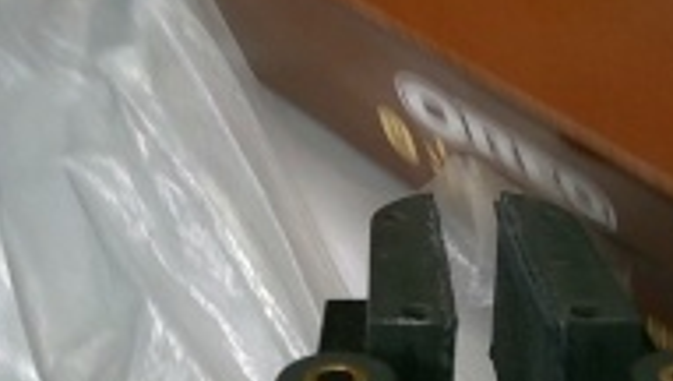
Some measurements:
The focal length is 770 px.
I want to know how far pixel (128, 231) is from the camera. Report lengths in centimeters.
17.7

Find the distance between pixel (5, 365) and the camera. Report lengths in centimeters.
17.1

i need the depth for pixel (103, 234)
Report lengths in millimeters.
178

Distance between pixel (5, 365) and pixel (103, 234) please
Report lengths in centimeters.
3.5

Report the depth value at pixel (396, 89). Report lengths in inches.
4.9

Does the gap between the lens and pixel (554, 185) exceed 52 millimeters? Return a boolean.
true

